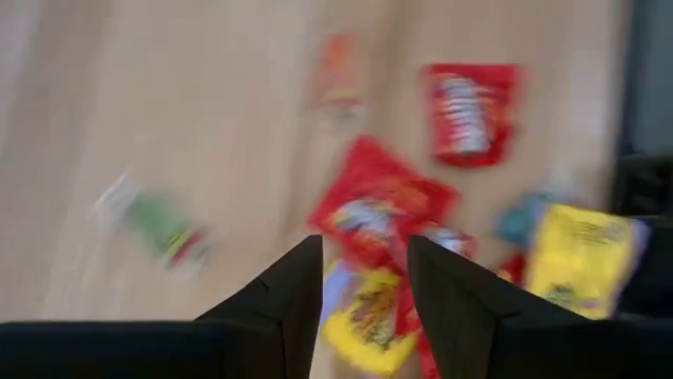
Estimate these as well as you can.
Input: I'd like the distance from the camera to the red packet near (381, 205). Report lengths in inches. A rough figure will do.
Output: 9 in
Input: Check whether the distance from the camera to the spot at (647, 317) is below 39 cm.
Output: yes
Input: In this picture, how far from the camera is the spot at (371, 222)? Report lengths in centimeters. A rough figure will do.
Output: 22 cm
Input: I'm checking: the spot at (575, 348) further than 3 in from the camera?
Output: no
